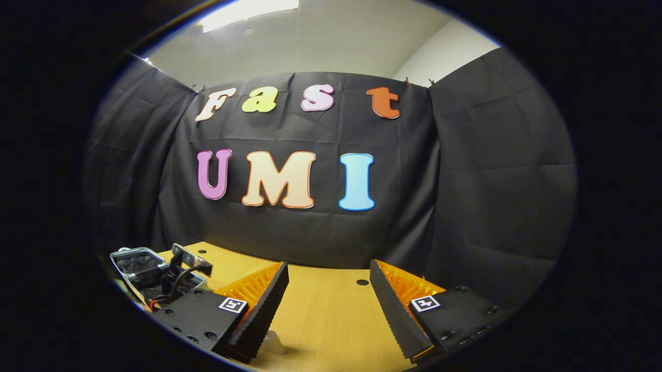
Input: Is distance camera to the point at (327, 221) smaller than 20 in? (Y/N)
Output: N
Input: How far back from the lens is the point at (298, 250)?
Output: Depth: 32.4 in.
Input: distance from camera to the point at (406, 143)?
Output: The depth is 34.2 in.
